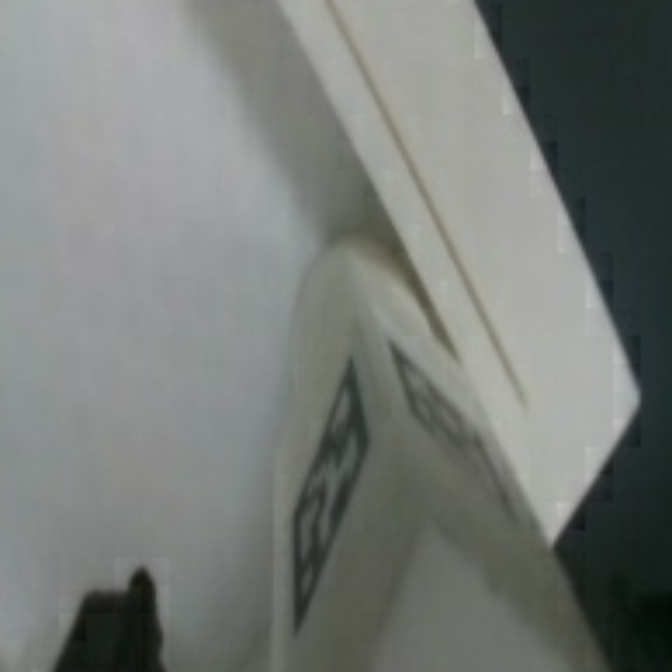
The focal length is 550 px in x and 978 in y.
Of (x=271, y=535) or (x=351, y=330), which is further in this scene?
(x=271, y=535)

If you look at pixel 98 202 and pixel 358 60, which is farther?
pixel 98 202

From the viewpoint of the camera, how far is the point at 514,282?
0.122 m

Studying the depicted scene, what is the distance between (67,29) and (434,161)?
87 mm

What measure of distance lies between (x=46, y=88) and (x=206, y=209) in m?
0.040

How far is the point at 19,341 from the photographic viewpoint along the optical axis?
14.1cm

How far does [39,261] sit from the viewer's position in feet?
0.452

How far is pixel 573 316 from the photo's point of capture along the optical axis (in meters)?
0.124

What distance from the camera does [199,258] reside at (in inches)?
5.55

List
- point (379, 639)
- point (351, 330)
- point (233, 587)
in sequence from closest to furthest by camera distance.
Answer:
point (379, 639) → point (351, 330) → point (233, 587)

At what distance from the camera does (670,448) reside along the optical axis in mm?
165

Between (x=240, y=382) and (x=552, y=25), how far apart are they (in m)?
0.097

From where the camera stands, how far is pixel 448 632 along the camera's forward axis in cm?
6.3

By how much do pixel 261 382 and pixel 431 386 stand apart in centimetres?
6.1

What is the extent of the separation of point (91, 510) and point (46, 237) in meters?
0.043

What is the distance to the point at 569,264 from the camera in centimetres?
12.3

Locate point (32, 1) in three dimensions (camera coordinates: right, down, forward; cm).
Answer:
(-7.0, -4.4, 12.7)

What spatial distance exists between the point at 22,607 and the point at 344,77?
12.1cm

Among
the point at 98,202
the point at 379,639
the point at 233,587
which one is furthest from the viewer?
the point at 233,587

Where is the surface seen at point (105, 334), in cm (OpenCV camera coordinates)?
(-5.9, 0.0, 14.2)

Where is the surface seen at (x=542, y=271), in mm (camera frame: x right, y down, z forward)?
(46, -8, 122)

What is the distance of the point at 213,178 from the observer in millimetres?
138
